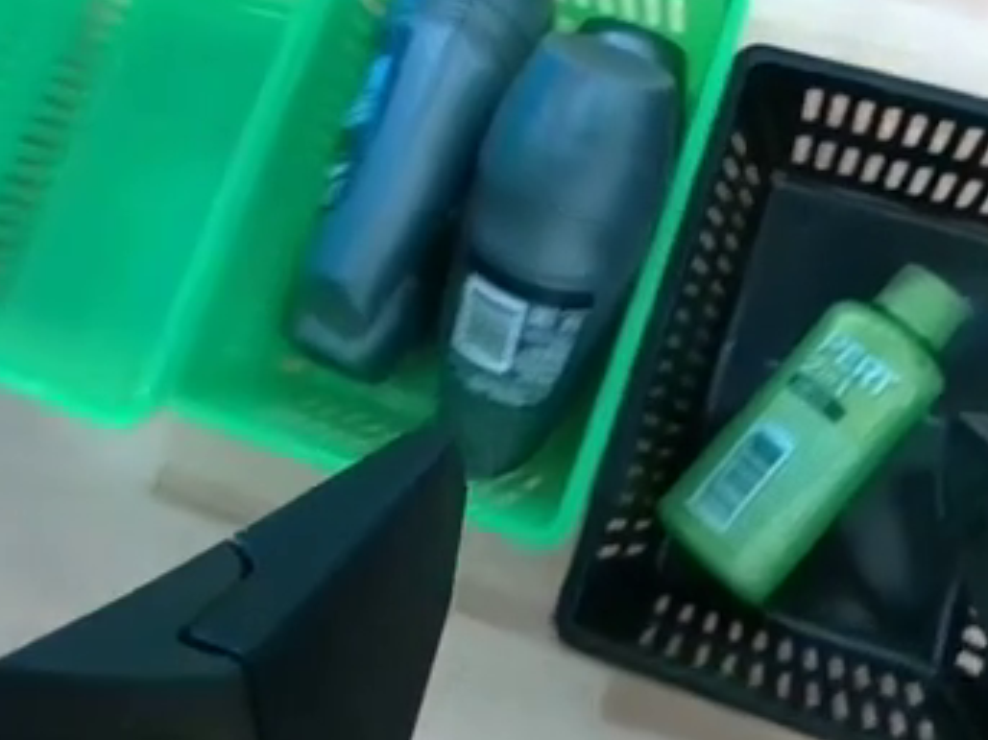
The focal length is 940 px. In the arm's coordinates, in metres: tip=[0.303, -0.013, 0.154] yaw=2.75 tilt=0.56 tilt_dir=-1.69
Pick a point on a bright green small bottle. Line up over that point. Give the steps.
Bright green small bottle: pixel (810, 436)
Where the gripper would land: (764, 474)
Error right in the picture ≈ 0.011 m
Error up in the picture ≈ 0.009 m
Picture right, in the arm's axes = (cos(yaw), sin(yaw)) = (cos(2.75), sin(2.75)) = (-0.924, 0.382)
Picture up, in the arm's axes = (-sin(yaw), cos(yaw)) = (-0.382, -0.924)
Move = error right × picture right + error up × picture up = 0.011 × (-0.924, 0.382) + 0.009 × (-0.382, -0.924) = (-0.014, -0.004) m
New position = tip + move = (0.303, -0.013) + (-0.014, -0.004) = (0.289, -0.017) m
Length of the move = √((-0.014)² + (-0.004)²) = 0.015 m
Already lined up (within 0.02 m)? 0.015 < 0.02, so yes
